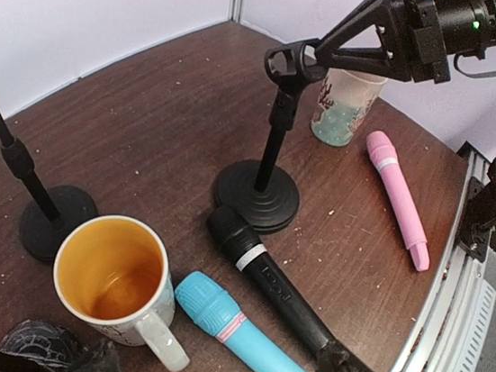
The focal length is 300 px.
### If this shot were printed on clear film and looked at from the back, would the orange-lined mug appear on the left or right of the pink microphone near (399,196)?
Right

### To push the blue microphone near (235,331) away from the pink microphone near (399,196), which side of the blue microphone near (235,331) does my hand go on, right or left, from the camera's view?
Right

### Nudge the blue microphone near (235,331) a little rightward in the picture: are the orange-lined mug and the blue microphone near (235,331) then further apart or closer together?
Further apart

### If someone wrongly assumed the blue microphone near (235,331) and the pink microphone near (399,196) were equally far from the camera, would they underestimate or overestimate how big the pink microphone near (399,196) is compared with the blue microphone near (235,331)?
Underestimate

### Which of the pink microphone near (399,196) or the blue microphone near (235,331) could the wrist camera touch with a shorter straight move?
The blue microphone

